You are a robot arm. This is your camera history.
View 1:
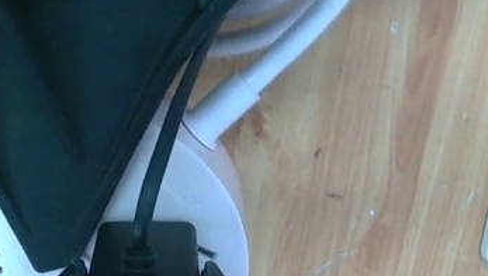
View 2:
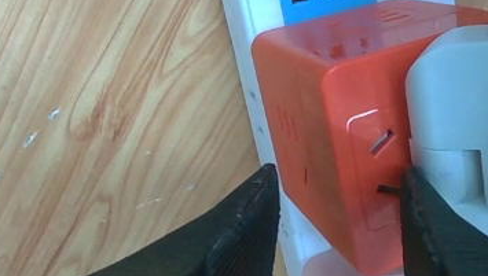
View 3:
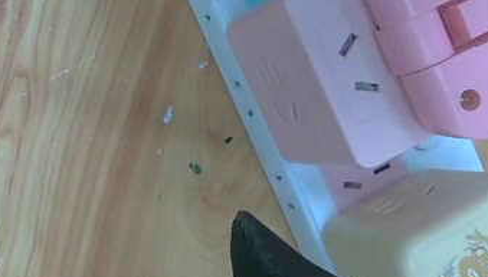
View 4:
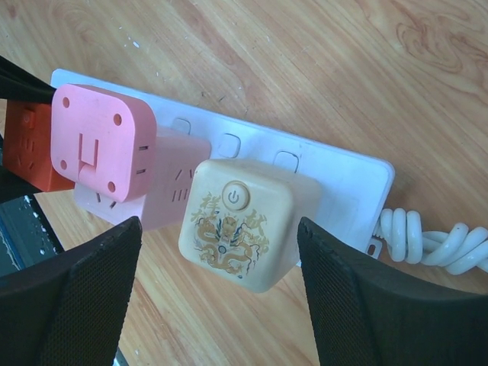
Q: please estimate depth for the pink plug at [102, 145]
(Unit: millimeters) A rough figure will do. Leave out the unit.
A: 168
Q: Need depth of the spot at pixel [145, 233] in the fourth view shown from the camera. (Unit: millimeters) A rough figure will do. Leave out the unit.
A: 298
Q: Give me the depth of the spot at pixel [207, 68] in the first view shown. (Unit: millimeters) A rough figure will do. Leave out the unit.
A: 215
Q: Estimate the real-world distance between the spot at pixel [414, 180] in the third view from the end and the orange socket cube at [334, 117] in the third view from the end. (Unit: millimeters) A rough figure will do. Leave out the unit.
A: 24
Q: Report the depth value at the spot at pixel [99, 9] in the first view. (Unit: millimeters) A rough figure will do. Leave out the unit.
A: 121
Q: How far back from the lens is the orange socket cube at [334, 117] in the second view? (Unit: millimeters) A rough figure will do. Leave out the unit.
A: 136
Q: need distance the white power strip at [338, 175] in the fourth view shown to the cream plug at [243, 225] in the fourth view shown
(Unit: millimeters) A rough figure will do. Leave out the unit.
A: 71
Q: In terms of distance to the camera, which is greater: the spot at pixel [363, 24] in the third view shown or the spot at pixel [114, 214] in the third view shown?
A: spot at pixel [114, 214] in the third view shown
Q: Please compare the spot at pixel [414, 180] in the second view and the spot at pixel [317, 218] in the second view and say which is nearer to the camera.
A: spot at pixel [414, 180] in the second view
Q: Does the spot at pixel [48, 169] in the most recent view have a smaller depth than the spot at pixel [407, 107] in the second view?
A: nope
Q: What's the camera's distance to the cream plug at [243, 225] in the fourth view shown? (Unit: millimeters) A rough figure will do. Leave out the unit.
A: 159
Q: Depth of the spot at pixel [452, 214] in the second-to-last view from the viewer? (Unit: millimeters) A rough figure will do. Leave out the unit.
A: 204
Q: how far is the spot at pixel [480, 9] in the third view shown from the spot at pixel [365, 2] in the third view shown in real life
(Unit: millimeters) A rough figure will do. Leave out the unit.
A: 30
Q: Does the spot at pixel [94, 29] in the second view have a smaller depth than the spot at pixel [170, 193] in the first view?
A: nope
